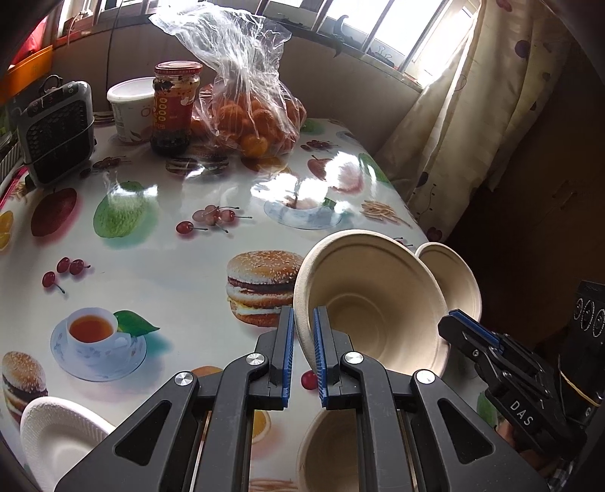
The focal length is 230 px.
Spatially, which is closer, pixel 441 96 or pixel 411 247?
pixel 411 247

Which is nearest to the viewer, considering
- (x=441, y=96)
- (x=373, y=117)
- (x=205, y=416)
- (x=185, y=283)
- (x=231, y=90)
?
(x=205, y=416)

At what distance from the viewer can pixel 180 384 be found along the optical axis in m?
0.060

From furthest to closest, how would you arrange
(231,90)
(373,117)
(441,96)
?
(373,117) > (441,96) > (231,90)

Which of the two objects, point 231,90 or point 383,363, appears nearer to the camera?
point 383,363

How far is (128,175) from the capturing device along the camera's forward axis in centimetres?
23.4

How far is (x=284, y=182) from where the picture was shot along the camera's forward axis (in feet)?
1.071

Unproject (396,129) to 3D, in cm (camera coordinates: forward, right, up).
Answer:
(59.9, 29.3, 38.3)

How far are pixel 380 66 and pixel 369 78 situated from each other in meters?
0.056

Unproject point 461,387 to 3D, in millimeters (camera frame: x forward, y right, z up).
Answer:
(222, 218, -181)

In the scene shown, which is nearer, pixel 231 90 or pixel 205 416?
pixel 205 416

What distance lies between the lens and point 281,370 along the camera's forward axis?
0.074m

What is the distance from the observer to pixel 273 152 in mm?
334

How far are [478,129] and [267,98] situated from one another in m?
0.453

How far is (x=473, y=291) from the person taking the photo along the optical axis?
26.0 centimetres

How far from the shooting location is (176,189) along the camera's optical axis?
25.0 cm

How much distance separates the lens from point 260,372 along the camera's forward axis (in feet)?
0.241

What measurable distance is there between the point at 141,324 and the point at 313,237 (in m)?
0.212

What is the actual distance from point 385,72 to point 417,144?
0.766ft

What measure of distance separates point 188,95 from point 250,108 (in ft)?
0.320

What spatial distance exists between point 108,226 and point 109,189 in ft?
0.215

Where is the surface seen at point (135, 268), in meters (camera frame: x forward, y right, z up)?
(0.182, -0.158, -0.013)

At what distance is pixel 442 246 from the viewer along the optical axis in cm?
28.0
